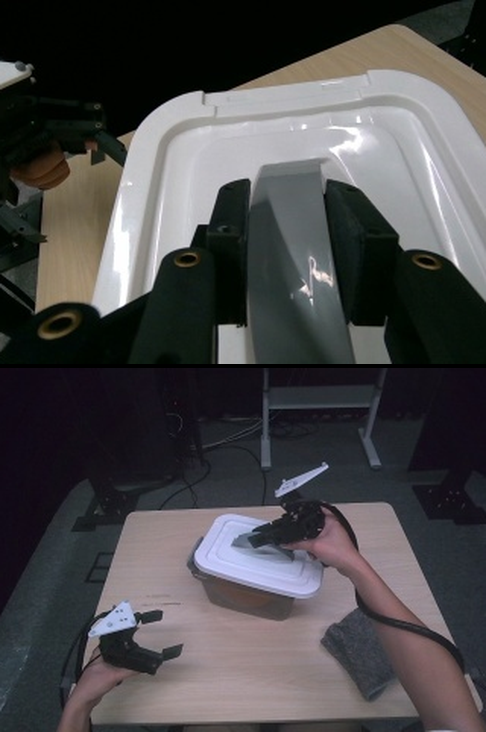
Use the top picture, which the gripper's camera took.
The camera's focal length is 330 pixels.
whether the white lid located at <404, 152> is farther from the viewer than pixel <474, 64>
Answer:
no
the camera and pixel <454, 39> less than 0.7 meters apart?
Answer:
no
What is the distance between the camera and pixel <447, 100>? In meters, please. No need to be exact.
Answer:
Close to 0.16 meters.
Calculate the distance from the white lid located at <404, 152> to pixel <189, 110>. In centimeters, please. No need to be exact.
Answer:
~11 centimeters
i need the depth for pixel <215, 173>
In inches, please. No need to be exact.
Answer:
About 6 inches from the camera.
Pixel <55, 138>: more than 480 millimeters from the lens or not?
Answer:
no
